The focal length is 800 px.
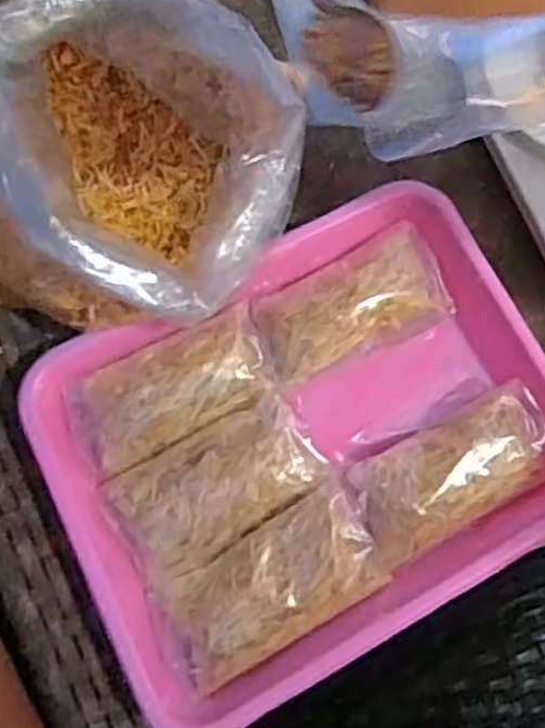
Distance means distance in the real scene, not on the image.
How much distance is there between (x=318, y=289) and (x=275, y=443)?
74mm

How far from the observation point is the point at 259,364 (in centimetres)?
37.9

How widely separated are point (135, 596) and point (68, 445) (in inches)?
2.80

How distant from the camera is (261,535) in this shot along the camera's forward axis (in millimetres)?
367

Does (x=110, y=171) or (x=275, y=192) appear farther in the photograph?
(x=110, y=171)

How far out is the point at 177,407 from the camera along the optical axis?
37.5 cm

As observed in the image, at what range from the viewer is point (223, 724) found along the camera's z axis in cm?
35.2

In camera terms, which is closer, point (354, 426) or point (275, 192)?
point (275, 192)

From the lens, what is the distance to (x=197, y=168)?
1.320ft

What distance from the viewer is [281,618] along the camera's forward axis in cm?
35.9

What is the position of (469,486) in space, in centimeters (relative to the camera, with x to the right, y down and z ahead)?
(8.8, 5.4, 36.2)

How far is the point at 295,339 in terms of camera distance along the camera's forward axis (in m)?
0.38

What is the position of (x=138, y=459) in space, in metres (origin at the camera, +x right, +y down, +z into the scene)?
(-0.059, 0.042, 0.381)

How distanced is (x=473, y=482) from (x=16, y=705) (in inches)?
8.17

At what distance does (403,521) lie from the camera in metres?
0.36

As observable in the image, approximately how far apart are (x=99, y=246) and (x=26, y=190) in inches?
1.37

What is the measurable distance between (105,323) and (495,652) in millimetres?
314

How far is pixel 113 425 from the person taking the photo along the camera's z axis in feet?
1.24

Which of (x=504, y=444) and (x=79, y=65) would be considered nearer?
(x=504, y=444)

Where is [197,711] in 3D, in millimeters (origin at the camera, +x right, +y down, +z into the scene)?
(-29, 138, 353)

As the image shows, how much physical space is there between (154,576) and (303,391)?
104mm
